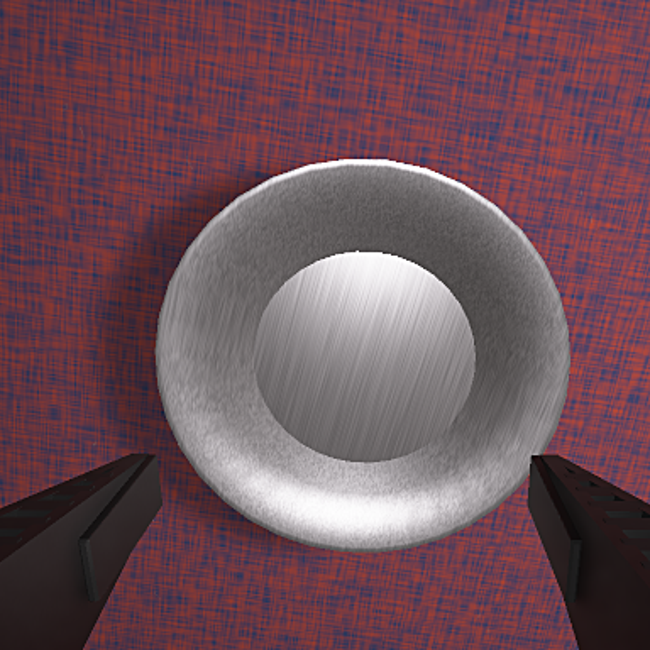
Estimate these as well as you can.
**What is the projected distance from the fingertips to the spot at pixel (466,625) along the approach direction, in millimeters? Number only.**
159

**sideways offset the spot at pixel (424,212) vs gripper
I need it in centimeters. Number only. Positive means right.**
+2.4

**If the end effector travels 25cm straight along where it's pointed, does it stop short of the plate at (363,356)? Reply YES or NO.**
NO.

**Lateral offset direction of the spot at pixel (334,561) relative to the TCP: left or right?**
left

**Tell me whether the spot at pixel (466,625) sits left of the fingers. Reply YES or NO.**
NO.

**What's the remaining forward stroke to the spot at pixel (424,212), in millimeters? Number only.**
149

